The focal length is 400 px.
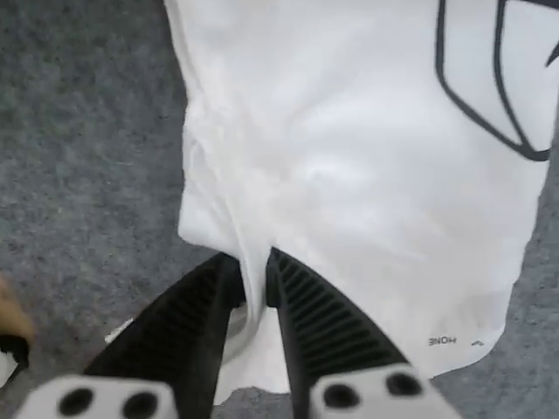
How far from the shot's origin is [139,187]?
0.172m

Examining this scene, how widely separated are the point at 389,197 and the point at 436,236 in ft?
0.099

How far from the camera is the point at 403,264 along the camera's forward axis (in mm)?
179

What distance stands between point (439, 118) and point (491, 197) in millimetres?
44

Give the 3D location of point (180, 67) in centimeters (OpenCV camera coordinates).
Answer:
(-3.6, -5.2, 15.2)

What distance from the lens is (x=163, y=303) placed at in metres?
0.103

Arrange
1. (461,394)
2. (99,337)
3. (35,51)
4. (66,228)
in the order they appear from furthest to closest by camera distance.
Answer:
(461,394) > (99,337) > (66,228) > (35,51)

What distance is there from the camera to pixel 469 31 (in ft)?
0.487

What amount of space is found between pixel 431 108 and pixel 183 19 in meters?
0.098

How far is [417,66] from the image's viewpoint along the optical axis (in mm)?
151

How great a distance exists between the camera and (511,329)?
220mm

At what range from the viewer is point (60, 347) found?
0.207m

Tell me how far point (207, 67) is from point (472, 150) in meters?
0.111

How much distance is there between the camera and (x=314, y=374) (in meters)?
0.082

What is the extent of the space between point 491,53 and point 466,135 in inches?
1.25

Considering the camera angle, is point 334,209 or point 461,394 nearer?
point 334,209

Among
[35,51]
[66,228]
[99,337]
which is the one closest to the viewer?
[35,51]

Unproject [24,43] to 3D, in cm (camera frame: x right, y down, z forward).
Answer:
(-9.1, -5.9, 14.5)

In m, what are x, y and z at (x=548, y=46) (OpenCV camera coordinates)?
(0.105, -0.061, 0.152)

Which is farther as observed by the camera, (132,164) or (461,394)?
(461,394)

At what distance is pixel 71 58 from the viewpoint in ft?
0.487

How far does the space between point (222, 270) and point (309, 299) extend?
2.9 cm

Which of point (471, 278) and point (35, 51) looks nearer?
point (35, 51)
